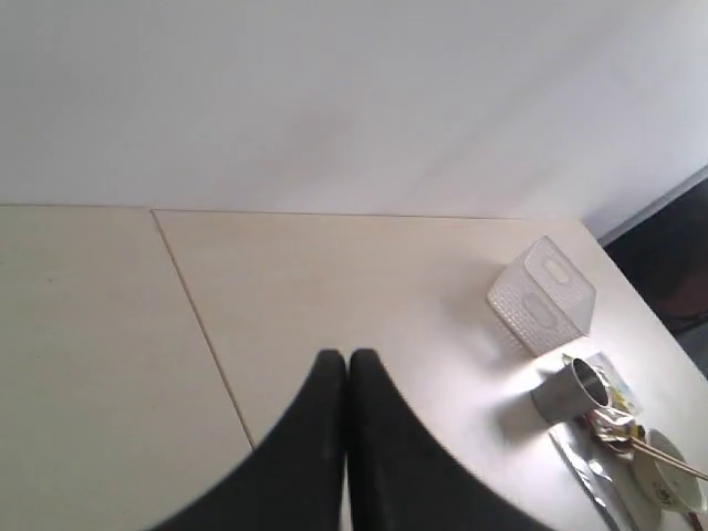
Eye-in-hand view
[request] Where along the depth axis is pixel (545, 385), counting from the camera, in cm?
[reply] 71.0 centimeters
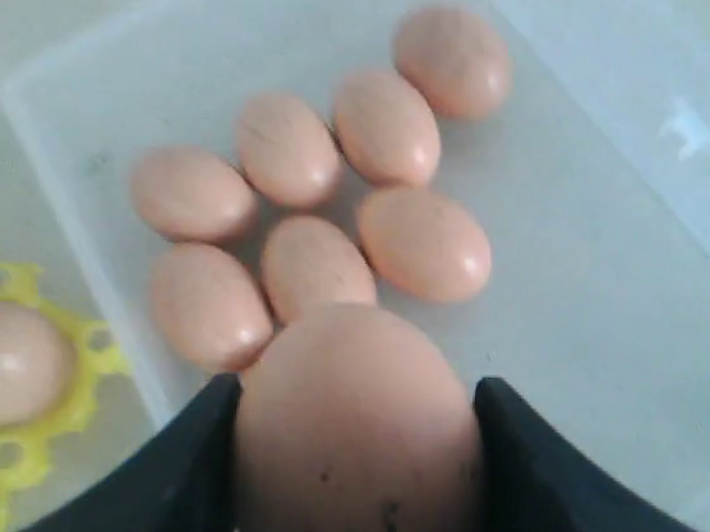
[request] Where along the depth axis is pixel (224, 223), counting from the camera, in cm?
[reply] 25.6 centimeters
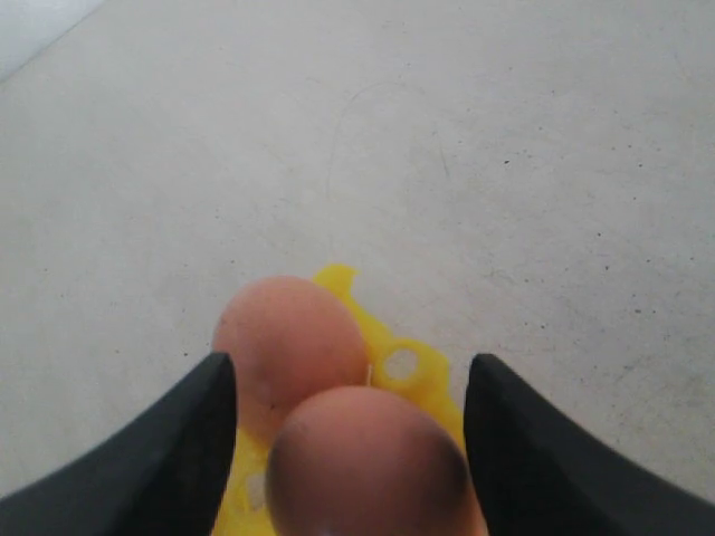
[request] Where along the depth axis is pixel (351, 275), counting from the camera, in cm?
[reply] 22.7 centimeters
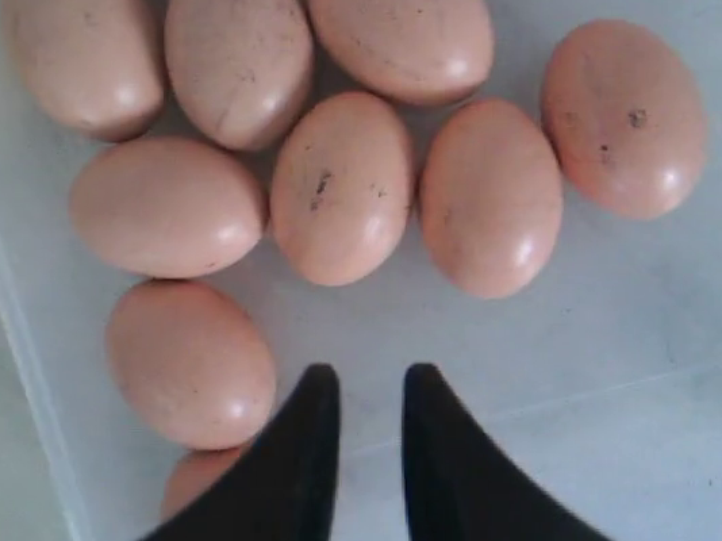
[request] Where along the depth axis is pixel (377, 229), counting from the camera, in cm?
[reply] 18.7 centimeters
